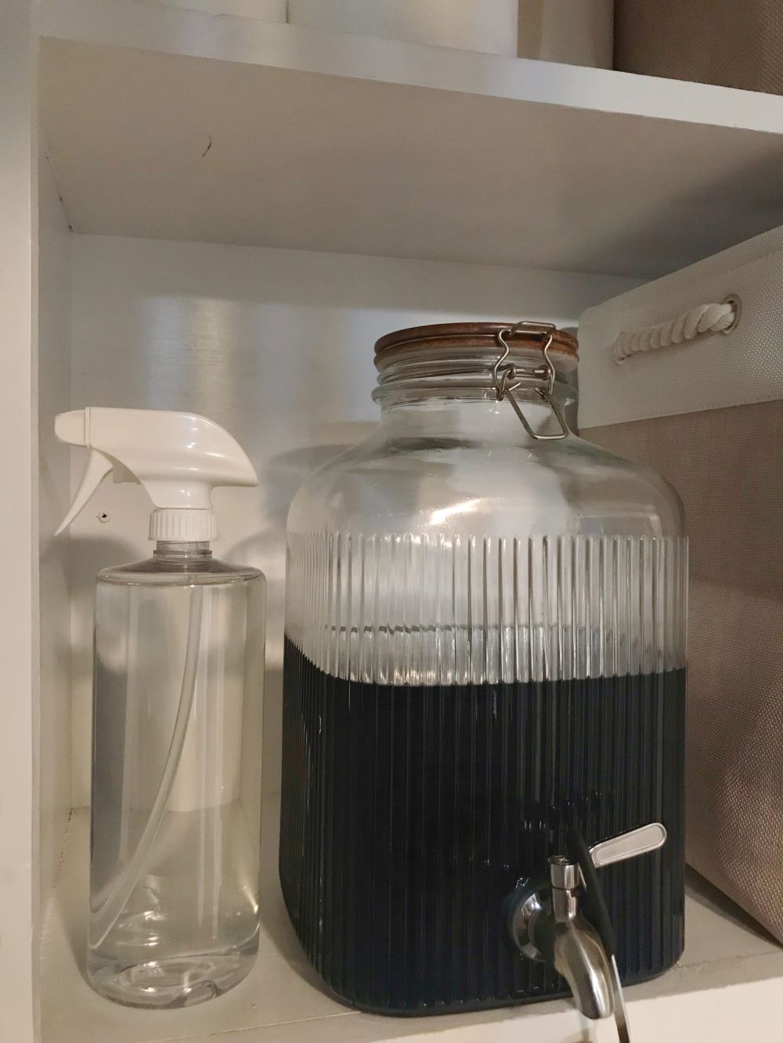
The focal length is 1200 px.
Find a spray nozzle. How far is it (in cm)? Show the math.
Location: (156, 464)
Opposite edges: (55, 429), (257, 483)
Size in pixels = √((257 − 55)² + (483 − 429)²) = 209 px
Actual size ≈ 8.7 cm
Distance from the camera = focal length × actual size / size in pixels = 1200 × 8.7 / 209 = 50.0 cm
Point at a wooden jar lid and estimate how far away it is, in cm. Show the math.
Location: (469, 339)
Opposite edges: (375, 343), (575, 339)
Size in pixels = √((575 − 375)² + (343 − 339)²) = 200 px
Actual size ≈ 8.6 cm
Distance from the camera = focal length × actual size / size in pixels = 1200 × 8.6 / 200 = 51.6 cm
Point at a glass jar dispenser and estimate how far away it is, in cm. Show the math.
Location: (478, 682)
Opposite edges: (463, 1005), (494, 322)
Size in pixels = √((494 − 463)² + (1005 − 322)²) = 684 px
Actual size ≈ 28.2 cm
Distance from the camera = focal length × actual size / size in pixels = 1200 × 28.2 / 684 = 49.5 cm
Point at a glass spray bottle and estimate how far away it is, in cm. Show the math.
Location: (172, 720)
Opposite edges: (164, 411), (177, 1004)
Size in pixels = √((177 − 164)² + (1004 − 411)²) = 593 px
Actual size ≈ 25.4 cm
Distance from the camera = focal length × actual size / size in pixels = 1200 × 25.4 / 593 = 51.4 cm
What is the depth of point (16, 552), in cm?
42.7
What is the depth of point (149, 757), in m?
0.51
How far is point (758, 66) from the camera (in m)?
0.55
